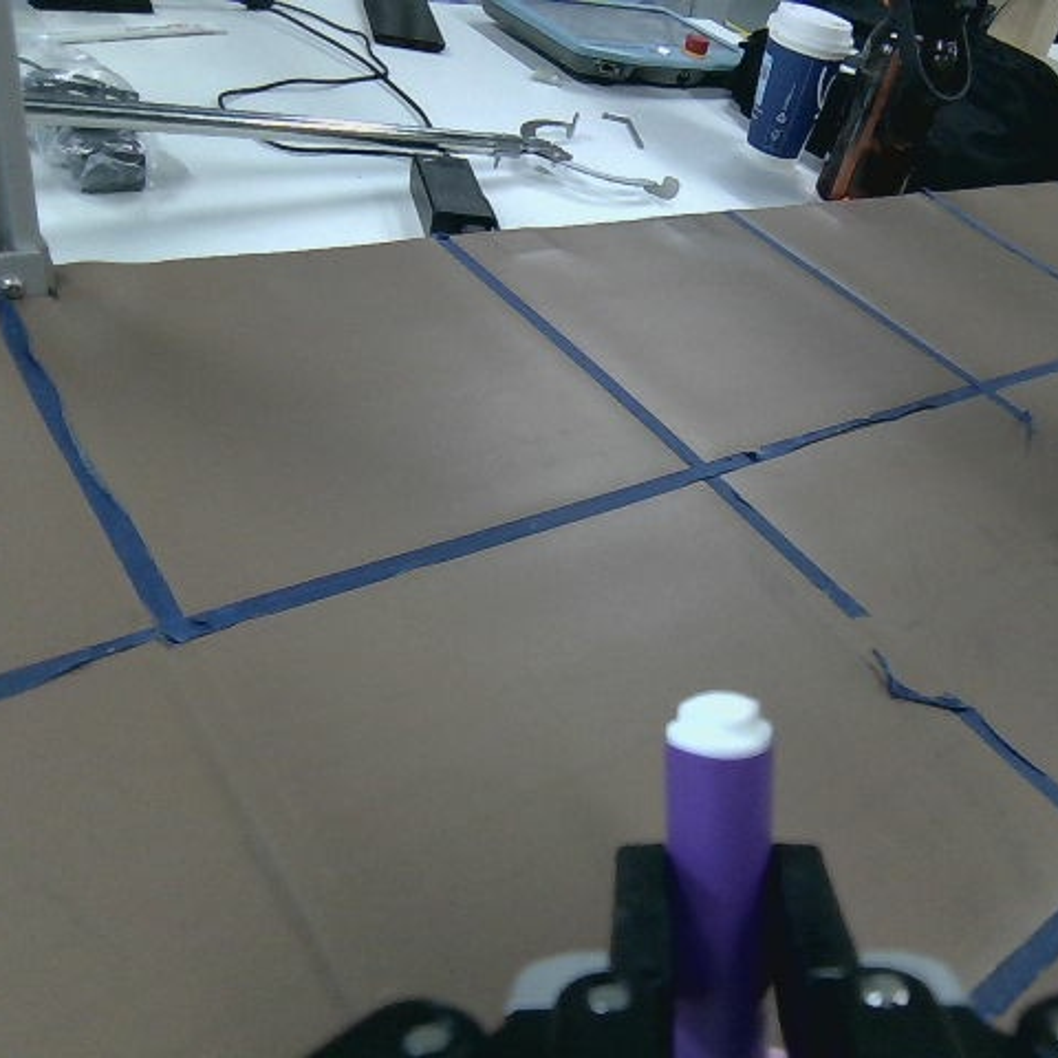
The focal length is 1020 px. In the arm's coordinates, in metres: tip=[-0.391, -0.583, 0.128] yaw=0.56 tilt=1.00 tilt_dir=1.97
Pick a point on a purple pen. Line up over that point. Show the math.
Purple pen: pixel (719, 737)
Spot straight below the gripper: (727, 899)
Gap right in the picture ≈ -0.011 m
Gap up in the picture ≈ 0.003 m
Picture right, in the arm's axes = (cos(yaw), sin(yaw)) = (cos(0.56), sin(0.56)) = (0.847, 0.531)
Picture up, in the arm's axes = (-sin(yaw), cos(yaw)) = (-0.531, 0.847)
Move = gap right * picture right + gap up * picture up = -0.011 * (0.847, 0.531) + 0.003 * (-0.531, 0.847) = (-0.011, -0.003) m
New position = tip + move = (-0.391, -0.583) + (-0.011, -0.003) = (-0.402, -0.586) m
Length of the move = sqrt((-0.011)^2 + (-0.003)^2) = 0.011 m
Lined up before moving (within 0.02 m)? 0.011 < 0.02, so yes
